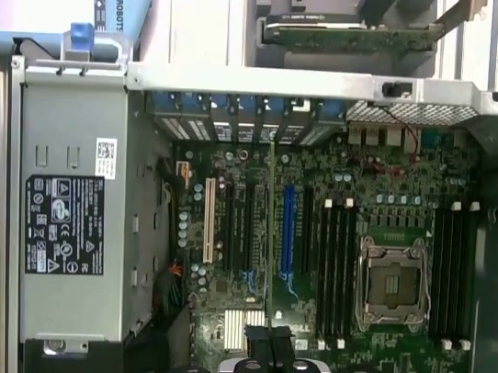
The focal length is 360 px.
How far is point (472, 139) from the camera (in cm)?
38.7
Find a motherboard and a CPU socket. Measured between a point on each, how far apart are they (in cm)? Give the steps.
Motherboard: at (339, 241), depth ≈ 38.4 cm
CPU socket: at (392, 280), depth ≈ 38.7 cm
Gap in the image plane ≈ 7.2 cm
Depth gap = 38.7 - 38.4 = 0.3 cm
Distance = √(gap in the image plane² + depth gap²) = √(7.2² + 0.3²) = 7.2 cm
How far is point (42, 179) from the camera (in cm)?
23.0
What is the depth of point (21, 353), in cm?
23.3
